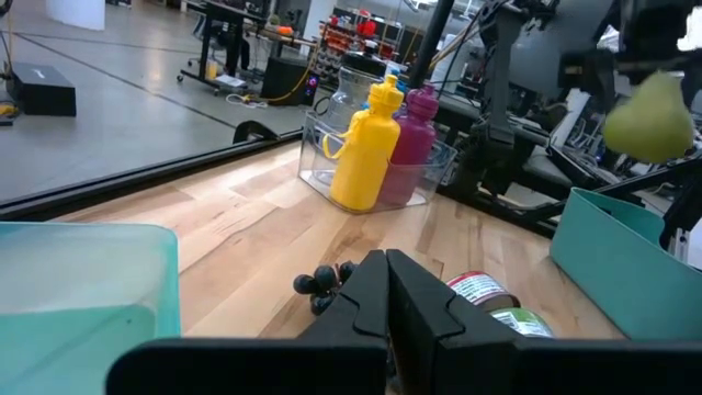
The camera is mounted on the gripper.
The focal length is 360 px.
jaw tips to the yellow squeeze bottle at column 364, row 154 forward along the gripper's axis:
39 cm
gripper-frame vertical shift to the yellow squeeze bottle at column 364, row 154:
down by 5 cm
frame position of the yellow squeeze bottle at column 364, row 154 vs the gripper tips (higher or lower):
higher
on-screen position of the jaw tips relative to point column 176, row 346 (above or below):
above
